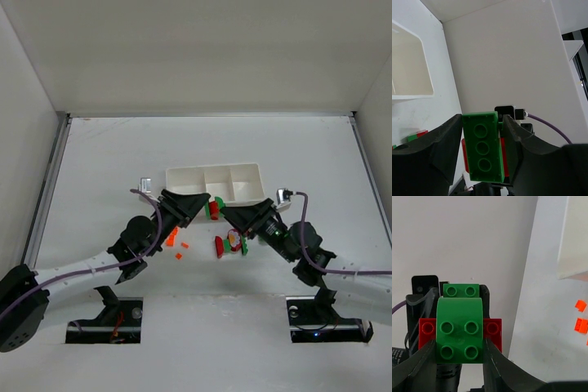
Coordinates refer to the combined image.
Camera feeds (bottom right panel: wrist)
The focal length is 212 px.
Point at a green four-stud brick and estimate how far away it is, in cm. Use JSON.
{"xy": [459, 329], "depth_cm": 14.0}
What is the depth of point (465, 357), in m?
0.137
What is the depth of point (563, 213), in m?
0.508
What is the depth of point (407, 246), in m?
0.738
